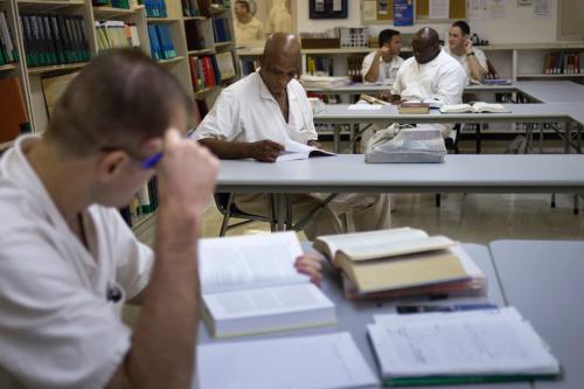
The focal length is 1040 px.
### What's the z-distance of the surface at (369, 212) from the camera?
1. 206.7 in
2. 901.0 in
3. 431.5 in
1

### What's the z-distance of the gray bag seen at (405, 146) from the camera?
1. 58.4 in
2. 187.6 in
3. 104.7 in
2

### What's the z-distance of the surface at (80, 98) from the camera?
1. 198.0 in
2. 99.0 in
2

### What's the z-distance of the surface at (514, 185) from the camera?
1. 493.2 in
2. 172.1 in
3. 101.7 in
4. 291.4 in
2

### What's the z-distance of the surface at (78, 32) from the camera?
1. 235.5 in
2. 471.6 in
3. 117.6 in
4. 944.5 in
1

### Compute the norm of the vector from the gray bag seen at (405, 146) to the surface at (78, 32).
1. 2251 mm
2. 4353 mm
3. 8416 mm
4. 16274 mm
1

